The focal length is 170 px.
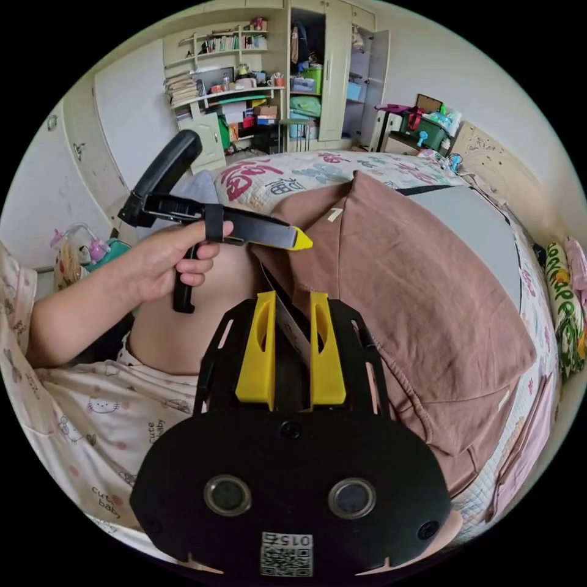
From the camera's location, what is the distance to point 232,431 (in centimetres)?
4.3

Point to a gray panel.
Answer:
(471, 226)

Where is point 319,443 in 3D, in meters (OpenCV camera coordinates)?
(0.009, 0.043, 0.040)

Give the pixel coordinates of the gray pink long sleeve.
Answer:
(422, 306)

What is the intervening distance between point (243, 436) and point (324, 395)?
0.03 metres

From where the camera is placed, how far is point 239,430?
0.04 m

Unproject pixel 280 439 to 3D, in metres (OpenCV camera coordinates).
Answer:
(-0.003, 0.043, 0.042)

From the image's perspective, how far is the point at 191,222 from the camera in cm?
13.5

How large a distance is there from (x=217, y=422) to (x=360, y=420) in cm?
4.7

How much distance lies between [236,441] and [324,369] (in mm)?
44

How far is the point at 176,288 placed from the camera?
167 mm

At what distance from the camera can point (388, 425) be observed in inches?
1.66

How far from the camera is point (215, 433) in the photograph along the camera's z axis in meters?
0.04

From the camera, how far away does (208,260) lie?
171mm

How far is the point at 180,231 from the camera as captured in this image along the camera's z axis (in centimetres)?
13.0

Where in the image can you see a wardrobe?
[318,79]
